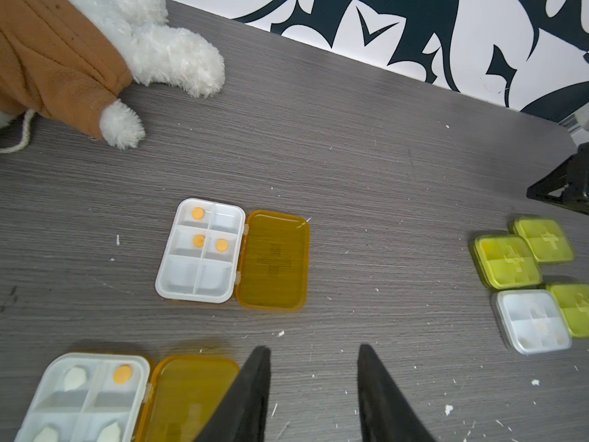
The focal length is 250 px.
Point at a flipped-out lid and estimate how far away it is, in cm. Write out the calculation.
Location: (275, 249)
Edges: (268, 309), (280, 213)
Apparent size = √((280 − 268)² + (309 − 213)²) = 97 px
Physical size ≈ 9.9 cm
Distance = focal length × physical size / apparent size = 250 × 9.9 / 97 = 25.5 cm
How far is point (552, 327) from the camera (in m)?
0.32
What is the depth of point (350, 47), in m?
0.51
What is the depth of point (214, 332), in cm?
23.2
